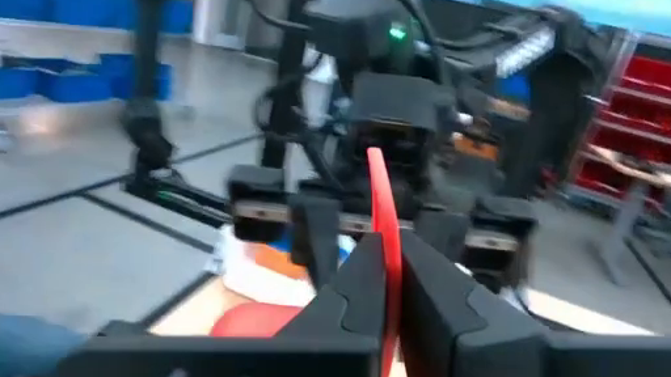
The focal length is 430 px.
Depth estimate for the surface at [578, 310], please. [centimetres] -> 69.5 cm.
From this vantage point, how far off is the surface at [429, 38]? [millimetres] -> 284 mm.
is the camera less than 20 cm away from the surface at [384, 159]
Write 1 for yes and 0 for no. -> 0
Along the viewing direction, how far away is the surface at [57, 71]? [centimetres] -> 335.8 cm.
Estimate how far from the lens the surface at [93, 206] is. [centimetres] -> 247.6 cm.
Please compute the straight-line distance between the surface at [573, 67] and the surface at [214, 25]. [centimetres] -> 542.6 cm.
